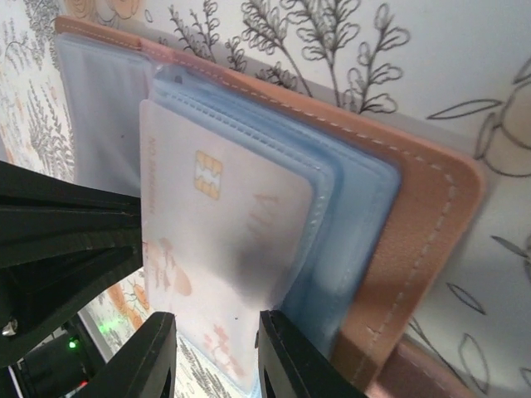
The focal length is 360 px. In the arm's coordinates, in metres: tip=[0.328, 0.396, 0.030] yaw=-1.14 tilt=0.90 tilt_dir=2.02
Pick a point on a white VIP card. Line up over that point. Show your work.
White VIP card: at (226, 202)
Where the gripper would land: (244, 315)
Gap right in the picture ≈ -0.006 m
Gap up in the picture ≈ 0.033 m
Picture right, in the arm's axes = (cos(yaw), sin(yaw)) = (cos(-1.14), sin(-1.14)) = (0.418, -0.909)
Picture up, in the arm's axes = (-sin(yaw), cos(yaw)) = (0.909, 0.418)
Move = gap right × picture right + gap up × picture up = -0.006 × (0.418, -0.909) + 0.033 × (0.909, 0.418) = (0.027, 0.019) m
Goal = tip + move = (0.328, 0.396) + (0.027, 0.019) = (0.355, 0.415) m
Distance to move = √(0.027² + 0.019²) = 0.033 m
Lined up already (within 0.02 m)? 0.033 ≥ 0.02, so no
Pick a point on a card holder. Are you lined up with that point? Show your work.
Card holder: at (441, 188)
Where the gripper would land: (244, 315)
Gap right in the picture ≈ 0.036 m
Gap up in the picture ≈ 0.049 m
Picture right, in the arm's axes = (cos(yaw), sin(yaw)) = (cos(-1.14), sin(-1.14)) = (0.418, -0.909)
Picture up, in the arm's axes = (-sin(yaw), cos(yaw)) = (0.909, 0.418)
Move = gap right × picture right + gap up × picture up = 0.036 × (0.418, -0.909) + 0.049 × (0.909, 0.418) = (0.060, -0.012) m
Goal = tip + move = (0.328, 0.396) + (0.060, -0.012) = (0.388, 0.384) m
Distance to move = √(0.060² + (-0.012)²) = 0.061 m
Lined up (within 0.02 m)? 0.061 ≥ 0.02, so no
